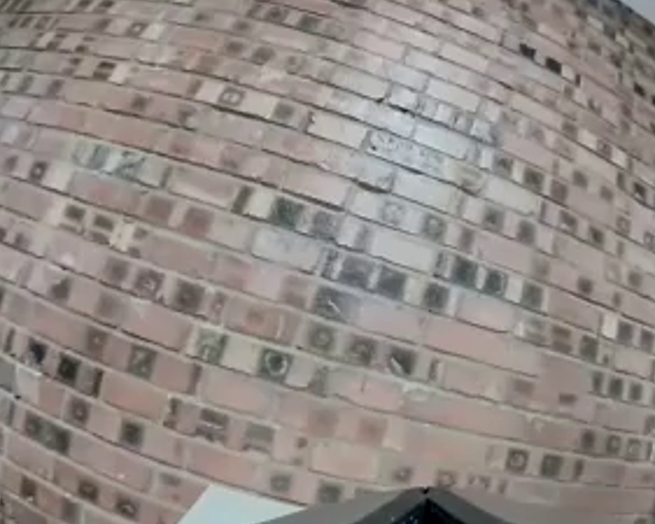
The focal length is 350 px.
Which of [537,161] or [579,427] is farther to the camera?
[537,161]

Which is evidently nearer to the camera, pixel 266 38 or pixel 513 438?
pixel 513 438

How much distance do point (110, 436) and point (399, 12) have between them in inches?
40.07

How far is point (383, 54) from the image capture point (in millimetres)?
698

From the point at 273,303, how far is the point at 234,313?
0.07 meters

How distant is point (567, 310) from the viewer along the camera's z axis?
56.4 cm

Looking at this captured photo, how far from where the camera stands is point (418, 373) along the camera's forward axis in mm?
546

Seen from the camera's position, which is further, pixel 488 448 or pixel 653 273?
pixel 653 273

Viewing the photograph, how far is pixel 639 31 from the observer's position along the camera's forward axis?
30.46 inches

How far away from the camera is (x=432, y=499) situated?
8.6 centimetres

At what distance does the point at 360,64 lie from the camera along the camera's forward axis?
0.69 m

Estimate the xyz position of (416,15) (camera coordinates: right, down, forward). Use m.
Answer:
(0.174, -0.585, 0.731)

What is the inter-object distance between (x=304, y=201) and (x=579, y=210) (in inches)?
22.04

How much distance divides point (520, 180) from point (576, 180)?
14.9 cm

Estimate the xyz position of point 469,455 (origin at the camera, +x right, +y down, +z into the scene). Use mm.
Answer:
(230, 333, 509)

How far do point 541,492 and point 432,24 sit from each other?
1.04 metres

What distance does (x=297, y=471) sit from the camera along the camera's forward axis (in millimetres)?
513

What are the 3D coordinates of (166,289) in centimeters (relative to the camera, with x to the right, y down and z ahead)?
(-26.6, 4.2, 58.6)

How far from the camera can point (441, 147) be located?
64.4 centimetres

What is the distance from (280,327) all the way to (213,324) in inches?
4.29

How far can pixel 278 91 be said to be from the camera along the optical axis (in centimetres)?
67.4
